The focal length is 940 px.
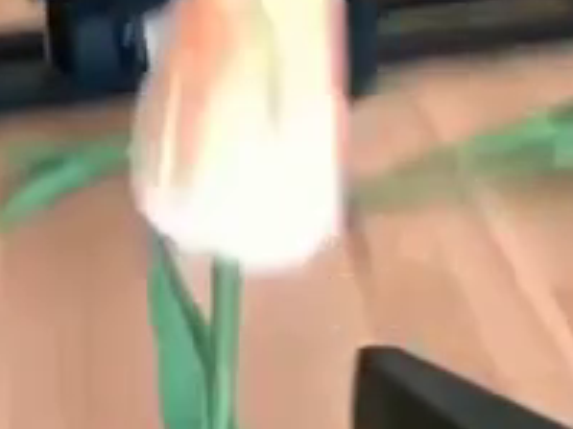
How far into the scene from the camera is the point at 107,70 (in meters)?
0.61

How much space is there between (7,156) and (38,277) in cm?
10.6

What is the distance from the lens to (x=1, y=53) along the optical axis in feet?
2.09

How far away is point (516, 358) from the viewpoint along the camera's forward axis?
49.4 cm

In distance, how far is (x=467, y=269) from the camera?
0.53m

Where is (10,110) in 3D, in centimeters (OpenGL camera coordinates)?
(-18.4, 7.0, -60.5)

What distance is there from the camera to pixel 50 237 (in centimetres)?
53.1

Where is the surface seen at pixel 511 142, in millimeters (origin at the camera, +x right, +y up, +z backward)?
(125, 42, -598)

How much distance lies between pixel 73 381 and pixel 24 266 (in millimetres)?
86

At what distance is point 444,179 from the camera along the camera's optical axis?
1.897ft

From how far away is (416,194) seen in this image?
56.8cm

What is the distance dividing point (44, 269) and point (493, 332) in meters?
0.24

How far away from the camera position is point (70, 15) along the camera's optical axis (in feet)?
1.94

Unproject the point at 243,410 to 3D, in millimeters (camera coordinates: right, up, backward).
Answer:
(-23, -95, -460)

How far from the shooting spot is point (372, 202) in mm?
563
